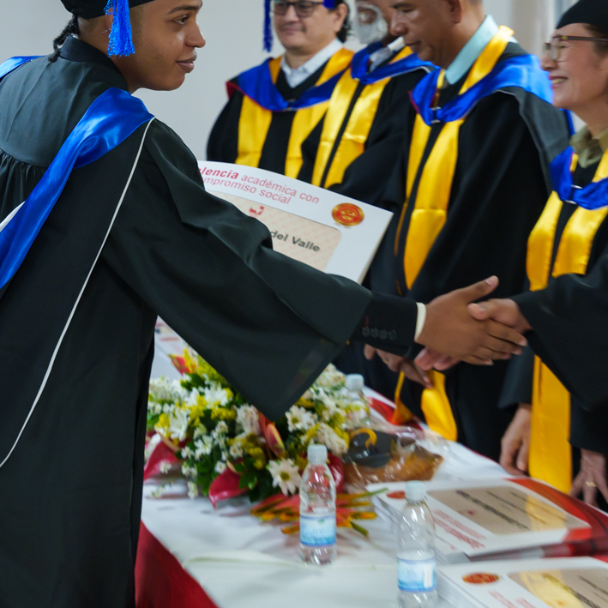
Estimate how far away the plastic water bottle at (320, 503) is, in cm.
192.0
